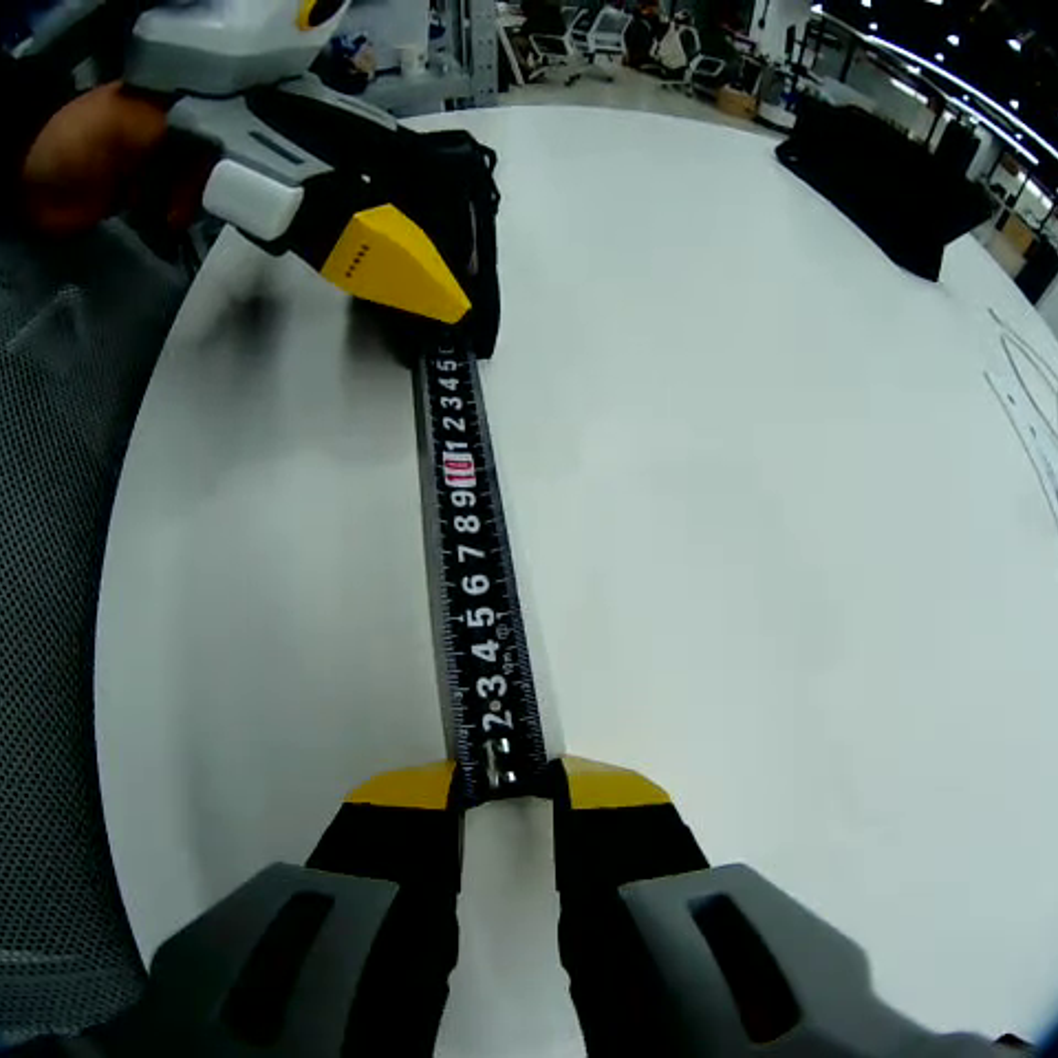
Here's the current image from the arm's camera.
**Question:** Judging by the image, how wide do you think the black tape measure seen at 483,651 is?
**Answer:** 0.9in

